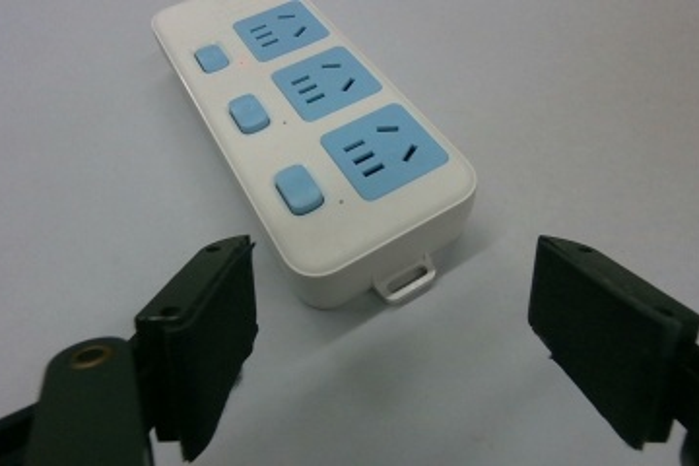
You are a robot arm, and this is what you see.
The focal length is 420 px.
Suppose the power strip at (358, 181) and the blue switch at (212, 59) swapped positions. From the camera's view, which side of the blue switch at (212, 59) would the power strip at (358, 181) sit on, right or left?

left

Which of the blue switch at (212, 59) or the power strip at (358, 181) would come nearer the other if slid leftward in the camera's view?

the power strip

